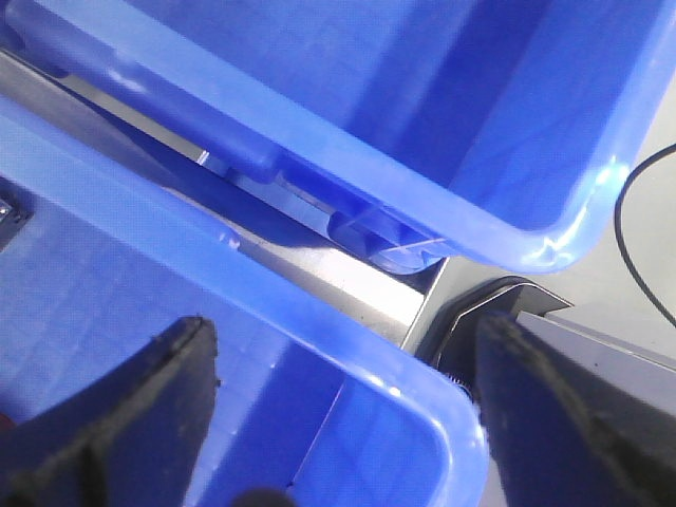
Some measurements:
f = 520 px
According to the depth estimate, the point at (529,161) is 10.4 in from the camera.
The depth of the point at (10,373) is 12.9 in.
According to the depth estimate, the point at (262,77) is 14.6 in from the camera.
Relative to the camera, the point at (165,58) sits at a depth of 7.7 in.
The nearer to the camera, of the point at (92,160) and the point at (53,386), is the point at (92,160).
